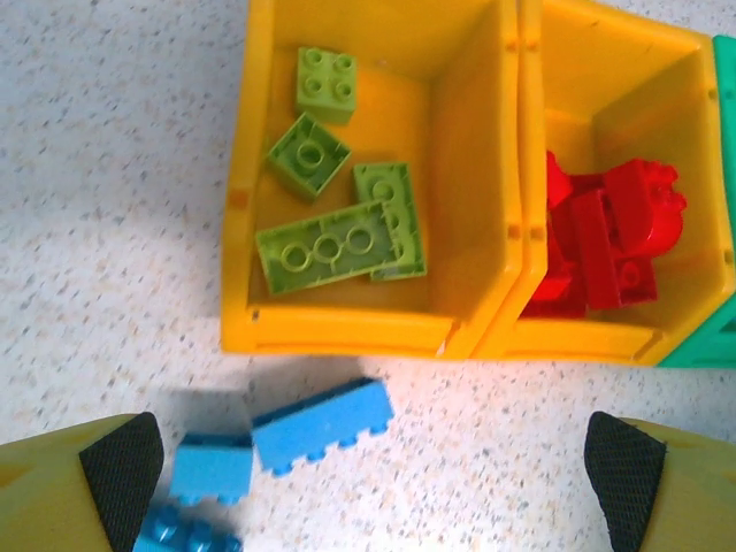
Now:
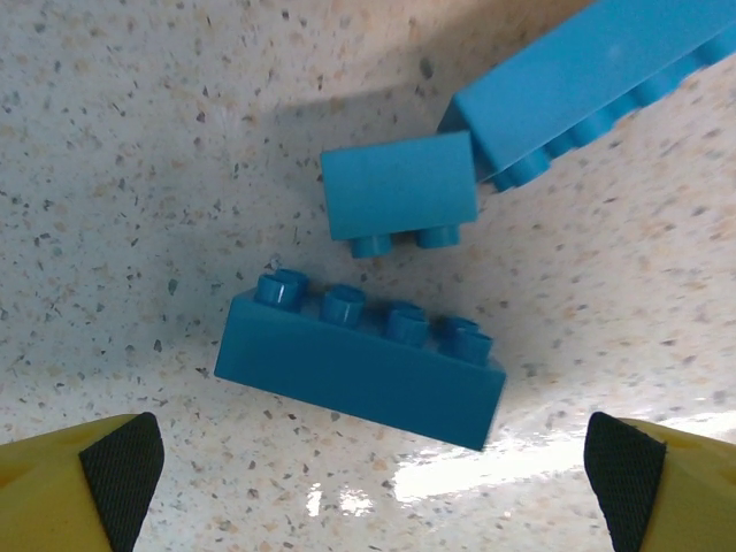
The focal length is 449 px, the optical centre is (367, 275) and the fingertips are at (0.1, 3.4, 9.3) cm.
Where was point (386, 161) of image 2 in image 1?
[209, 459]
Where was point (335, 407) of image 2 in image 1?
out of view
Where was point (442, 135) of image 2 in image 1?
[240, 447]
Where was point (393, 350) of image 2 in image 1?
out of view
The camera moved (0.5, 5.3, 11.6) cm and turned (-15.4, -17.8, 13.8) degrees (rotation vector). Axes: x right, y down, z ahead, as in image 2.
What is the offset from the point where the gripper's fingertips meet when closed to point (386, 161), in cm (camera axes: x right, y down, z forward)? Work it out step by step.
Match in image 1: (209, 459)
Lens distortion: small
Without the rotation = (209, 459) rotated by (15.4, 17.8, -13.8) degrees = (389, 337)
Parallax in y = 337 - 161 = 176 px
Pixels from centre = 337 - 275 = 62 px
Depth = (focal length * move down - pixels from centre * move ahead) / parallax = (449 * 5.3 - 62 * 11.6) / 176 = (2379.7 - 719.2) / 176 = 1660.5 / 176 = 9.4 cm
Right of the camera = (x - centre x) * depth / focal length = (386 - 367) * 9.4 / 449 = 0.4 cm
Down from the camera = (y - centre y) * depth / focal length = (161 - 275) * 9.4 / 449 = -2.4 cm
Offset = (right, down, depth) - fingertips = (0.4, -2.4, 9.4) - (0.1, 3.4, 9.3) = (0.3, -5.8, 0.1) cm
Would the fingertips close on that exact spot? no
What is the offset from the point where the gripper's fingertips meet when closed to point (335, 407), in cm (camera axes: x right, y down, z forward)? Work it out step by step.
Match in image 1: out of view, so can't triangulate
Depth by eye: about 10.0 cm
Right of the camera = (x - centre x) * depth / focal length = (335 - 367) * 10.0 / 449 = -0.7 cm
Down from the camera = (y - centre y) * depth / focal length = (407 - 275) * 10.0 / 449 = 2.9 cm
Offset = (right, down, depth) - fingertips = (-0.7, 2.9, 10.0) - (0.1, 3.4, 9.3) = (-0.8, -0.5, 0.7) cm
Would the fingertips close on that exact spot? maybe
